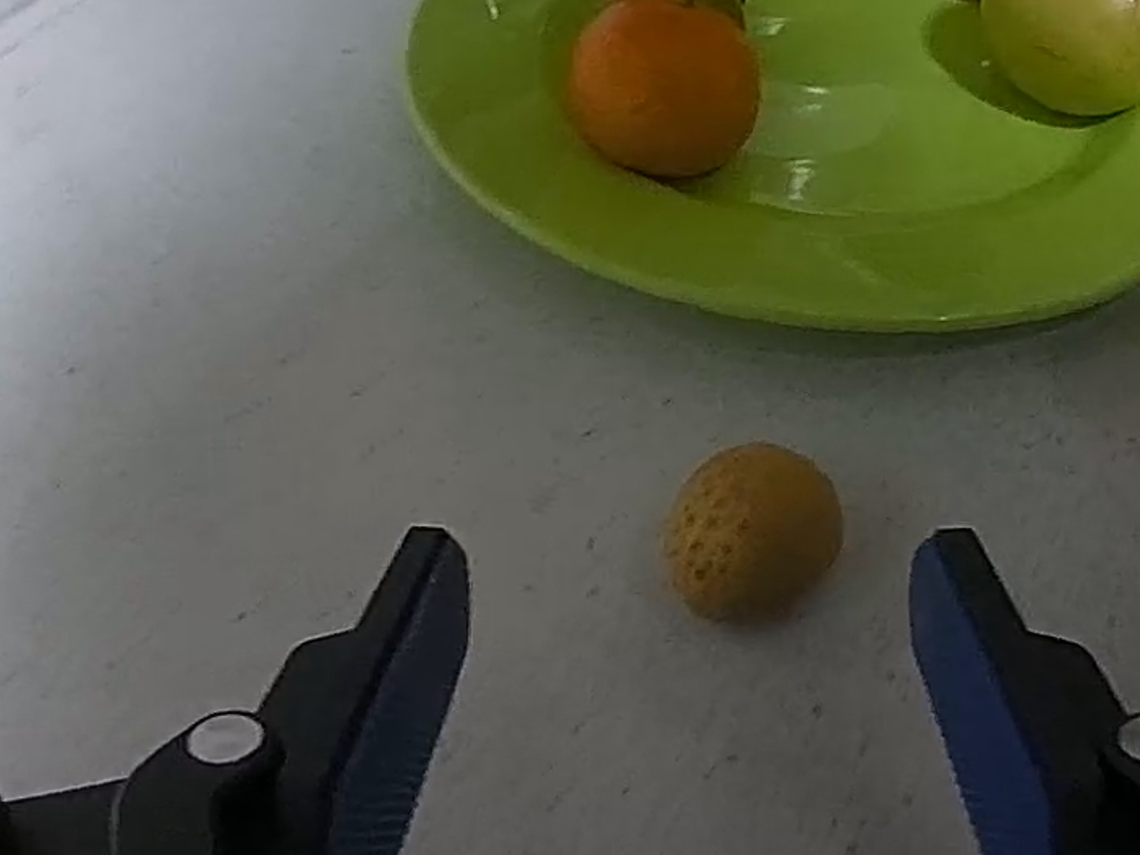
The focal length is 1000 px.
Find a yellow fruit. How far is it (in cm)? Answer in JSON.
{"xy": [758, 514], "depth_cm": 14.2}
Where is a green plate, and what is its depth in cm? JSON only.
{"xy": [893, 193], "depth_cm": 21.3}
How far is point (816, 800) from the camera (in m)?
0.13
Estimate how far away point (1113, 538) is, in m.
0.16
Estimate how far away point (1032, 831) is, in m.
0.07
